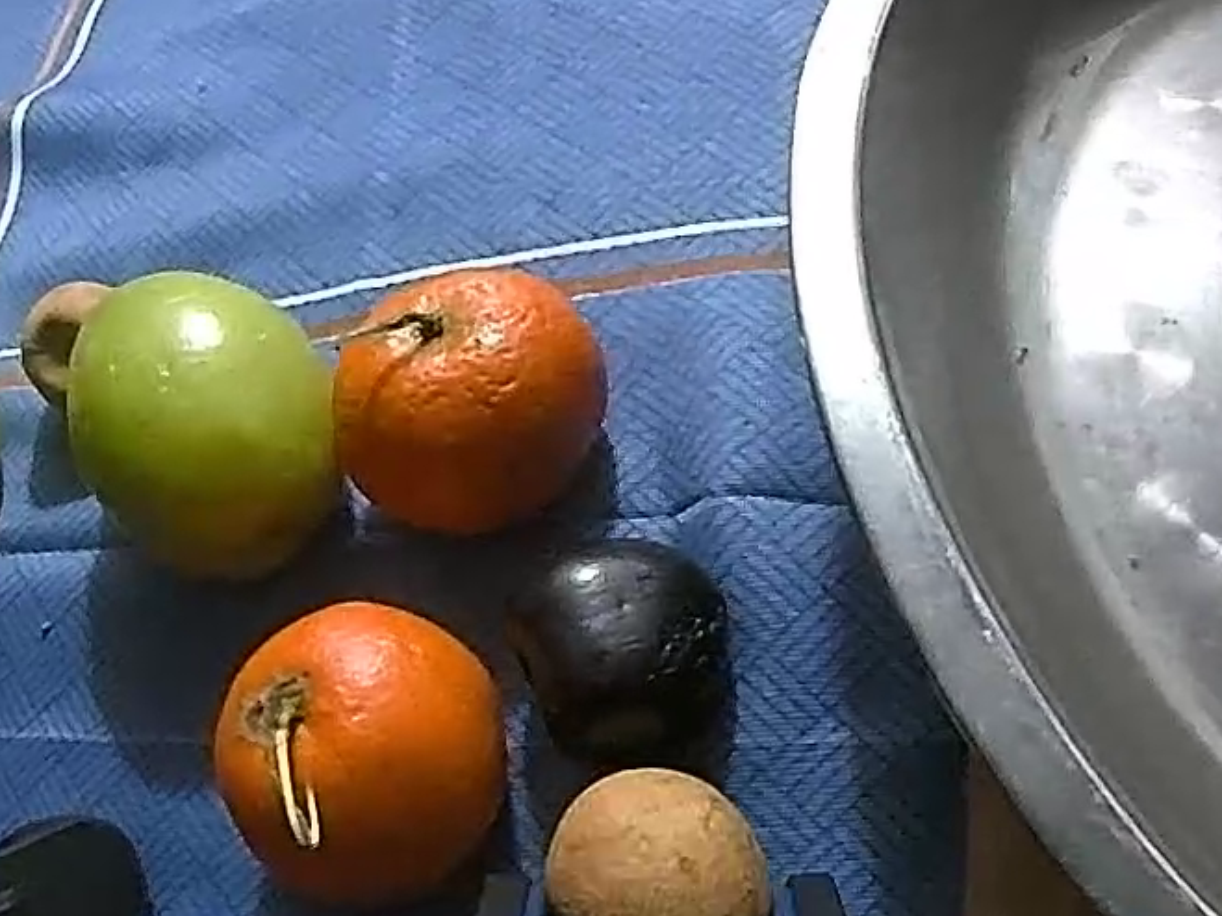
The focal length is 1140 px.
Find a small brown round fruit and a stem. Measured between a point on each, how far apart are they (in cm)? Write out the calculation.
Small brown round fruit: pixel (655, 883), depth ≈ 11.2 cm
Stem: pixel (297, 788), depth ≈ 11.9 cm
Gap across the image ≈ 4.0 cm
Depth gap = 11.9 - 11.2 = 0.7 cm
Distance = √(gap across the image² + depth gap²) = √(4.0² + 0.7²) = 4.1 cm
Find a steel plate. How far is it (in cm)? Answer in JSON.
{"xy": [1022, 642], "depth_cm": 10.6}
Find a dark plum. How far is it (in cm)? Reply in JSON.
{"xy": [620, 646], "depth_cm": 12.8}
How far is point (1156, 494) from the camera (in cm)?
13.6
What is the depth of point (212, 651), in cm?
16.0
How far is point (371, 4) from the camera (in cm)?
19.6
